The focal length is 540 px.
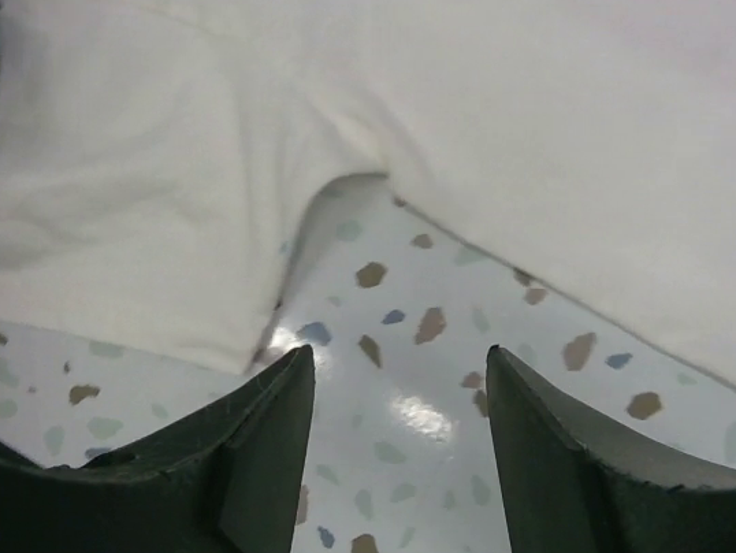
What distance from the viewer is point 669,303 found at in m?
0.241

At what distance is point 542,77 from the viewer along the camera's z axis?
0.849 ft

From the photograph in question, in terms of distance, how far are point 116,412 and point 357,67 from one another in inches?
8.85

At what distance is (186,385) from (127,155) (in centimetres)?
12.9

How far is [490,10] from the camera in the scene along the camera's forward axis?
10.47 inches

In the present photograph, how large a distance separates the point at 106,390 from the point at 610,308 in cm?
26.8

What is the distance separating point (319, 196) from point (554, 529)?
0.221 m

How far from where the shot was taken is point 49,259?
12.28 inches

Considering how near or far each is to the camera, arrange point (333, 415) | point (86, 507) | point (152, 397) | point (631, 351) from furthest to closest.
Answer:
point (152, 397) > point (333, 415) > point (631, 351) > point (86, 507)

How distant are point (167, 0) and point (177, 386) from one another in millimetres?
209

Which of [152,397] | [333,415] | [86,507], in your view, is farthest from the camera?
[152,397]

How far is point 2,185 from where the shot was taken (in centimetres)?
32.1

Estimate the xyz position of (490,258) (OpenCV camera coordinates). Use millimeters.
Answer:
(60, -9, 260)

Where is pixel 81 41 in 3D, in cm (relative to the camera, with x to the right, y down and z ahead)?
(-15.9, -13.1, 31.4)

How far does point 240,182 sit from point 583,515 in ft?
0.835

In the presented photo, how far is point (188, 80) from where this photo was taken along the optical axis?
0.980 ft

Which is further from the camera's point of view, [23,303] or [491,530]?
[23,303]

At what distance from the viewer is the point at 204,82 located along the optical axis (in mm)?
296

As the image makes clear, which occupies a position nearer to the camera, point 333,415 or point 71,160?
point 333,415

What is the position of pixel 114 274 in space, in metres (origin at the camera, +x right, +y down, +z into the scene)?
(-0.138, -0.001, 0.303)

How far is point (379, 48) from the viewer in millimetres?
277

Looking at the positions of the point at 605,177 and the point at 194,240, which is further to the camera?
the point at 194,240

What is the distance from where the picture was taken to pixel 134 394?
29.7cm
